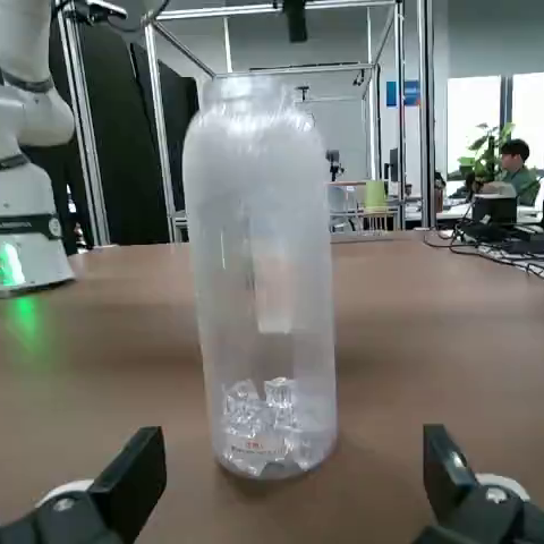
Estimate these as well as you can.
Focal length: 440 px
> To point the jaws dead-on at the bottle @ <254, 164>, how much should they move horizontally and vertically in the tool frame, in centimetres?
The gripper should go 3 centimetres left and 10 centimetres up.
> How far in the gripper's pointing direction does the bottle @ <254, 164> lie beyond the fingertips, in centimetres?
9 centimetres forward.
